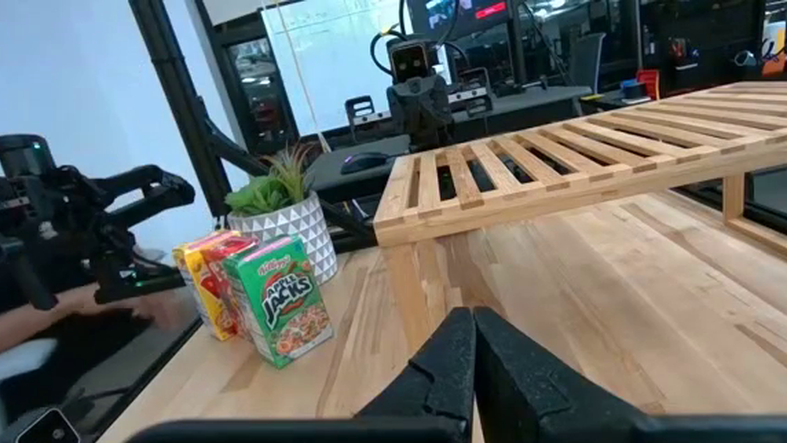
the green cereal box at (282, 310) - width = 8.0 centimetres
the white pot at (297, 219) to the yellow box at (219, 322) dist = 16.6 centimetres
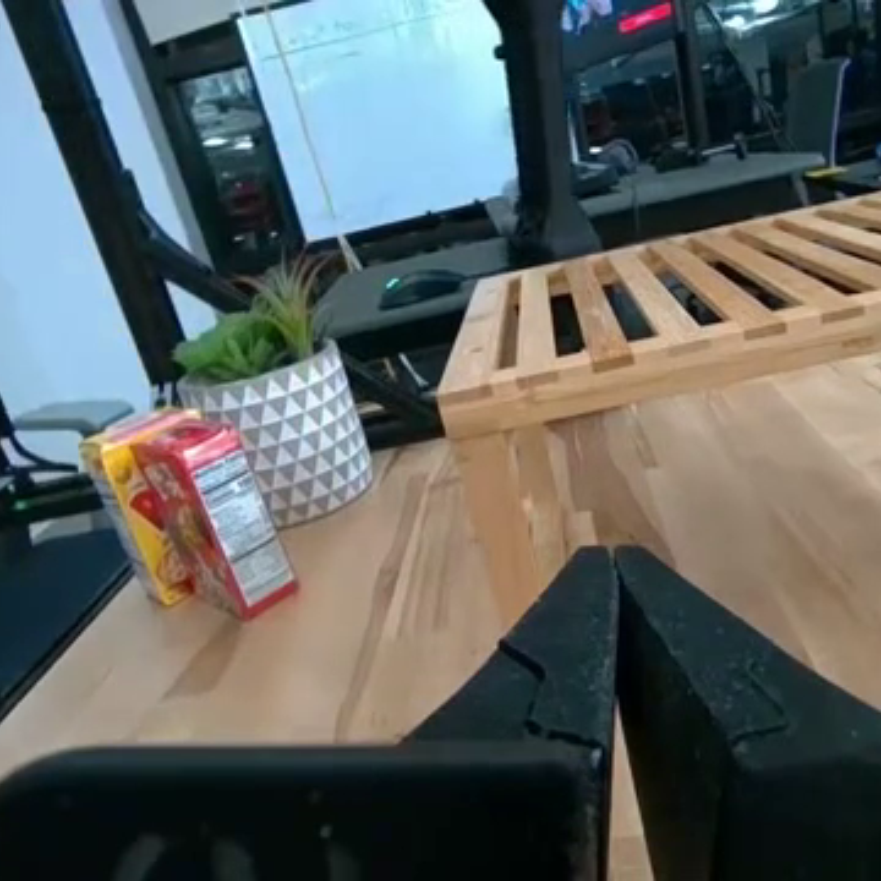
the white pot at (292, 414) to the red box at (194, 463) dist = 13.6 centimetres
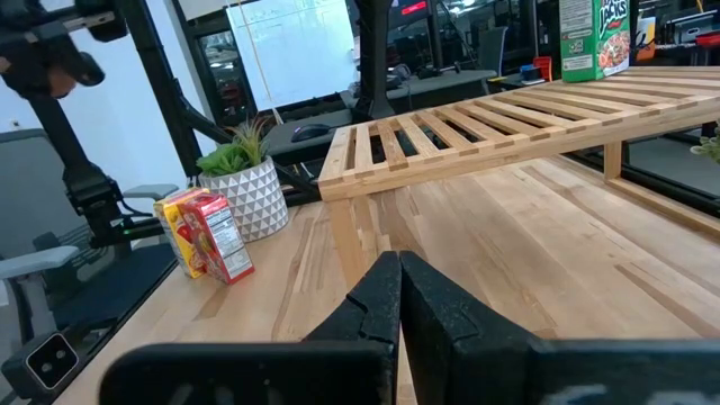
the yellow box at (165, 209) to the green cereal box at (593, 18) dist = 58.6 centimetres
